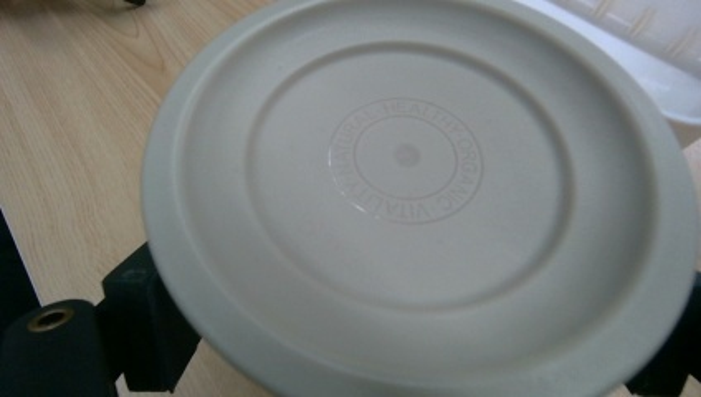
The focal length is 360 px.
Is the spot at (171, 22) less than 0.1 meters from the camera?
No.

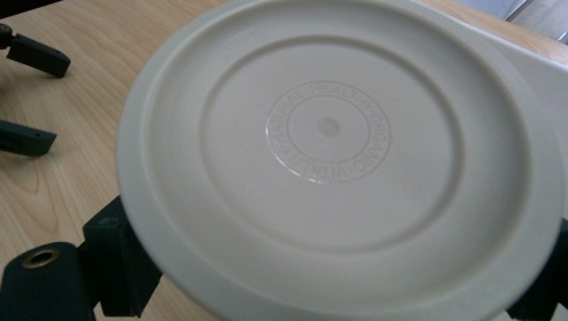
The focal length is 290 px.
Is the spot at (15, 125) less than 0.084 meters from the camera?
No.

